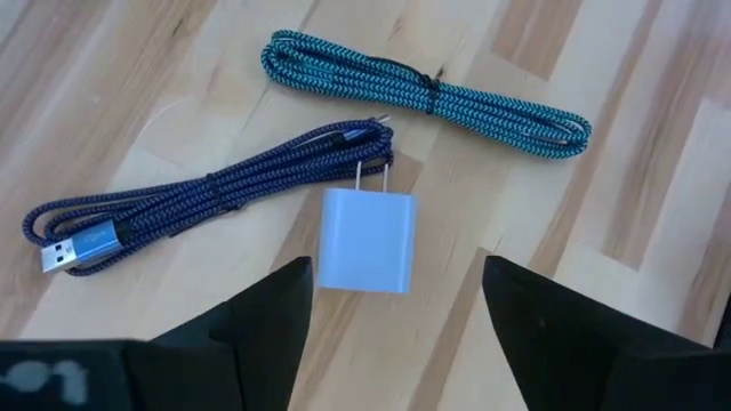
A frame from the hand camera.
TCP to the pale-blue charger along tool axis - 5.1 cm
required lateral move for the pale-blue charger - Left
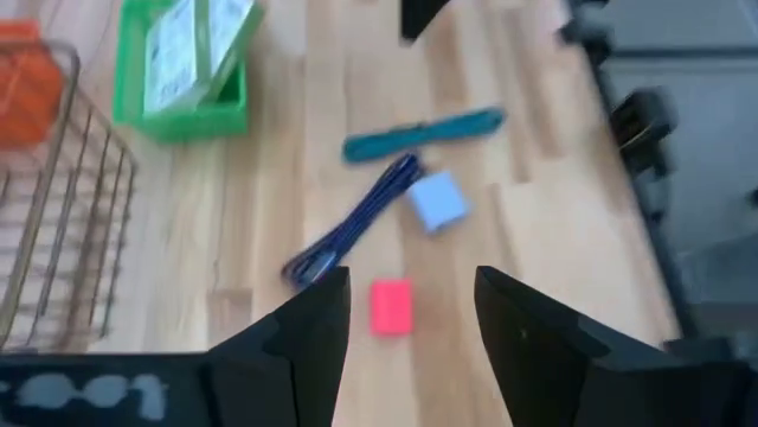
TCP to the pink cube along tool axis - 15.9 cm
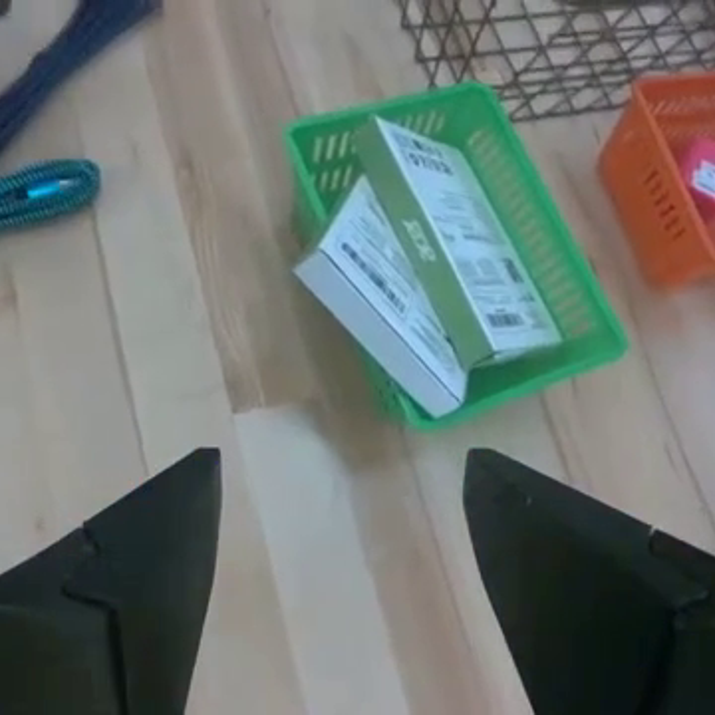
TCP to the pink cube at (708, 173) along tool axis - 27.3 cm
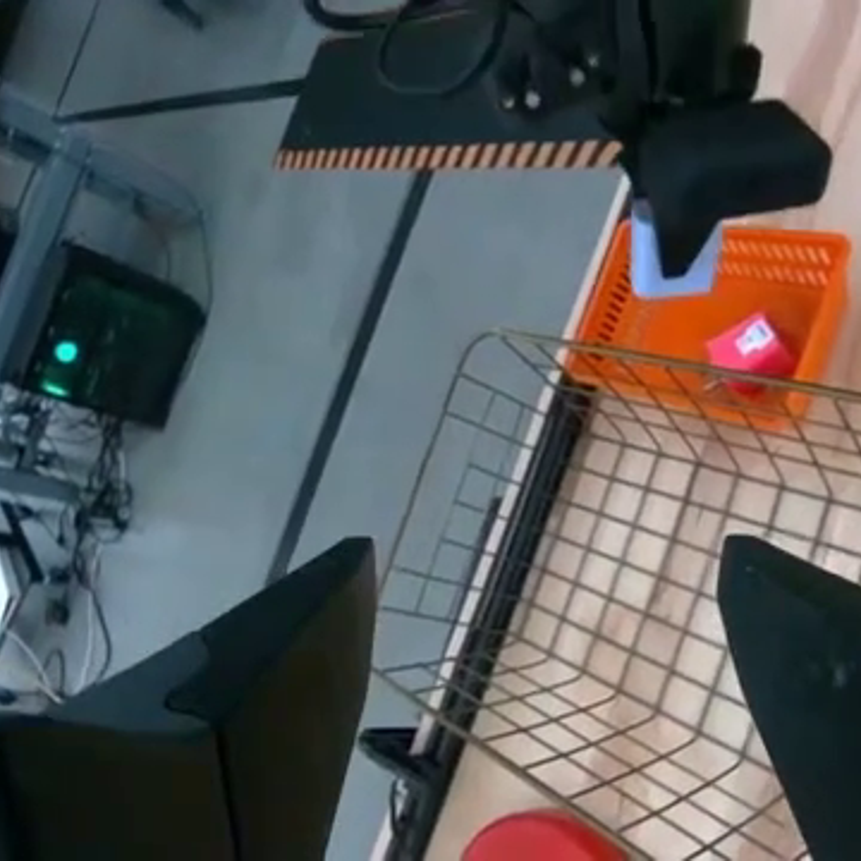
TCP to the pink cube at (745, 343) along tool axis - 35.2 cm
